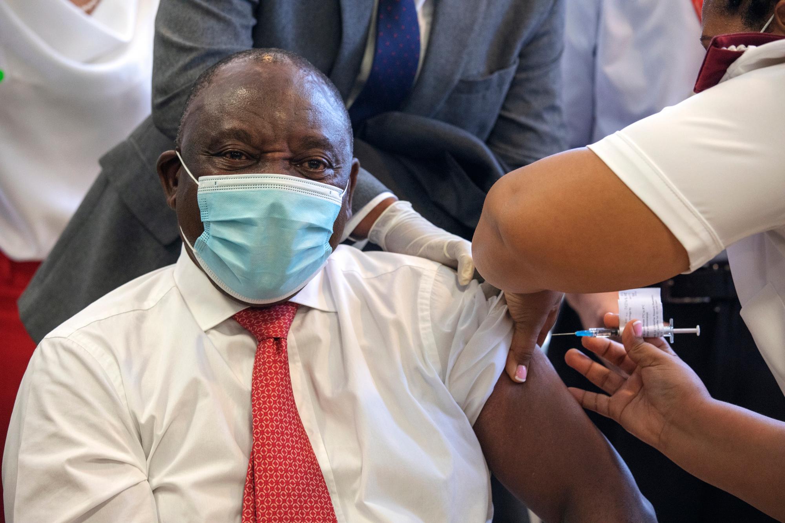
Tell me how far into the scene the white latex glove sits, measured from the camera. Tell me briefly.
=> About 114.3 centimeters.
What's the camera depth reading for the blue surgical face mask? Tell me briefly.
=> Maybe 97.4 centimeters.
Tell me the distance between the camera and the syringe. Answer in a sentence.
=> It's 110.6 centimeters away.
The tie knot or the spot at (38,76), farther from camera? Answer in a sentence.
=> The spot at (38,76) is further away.
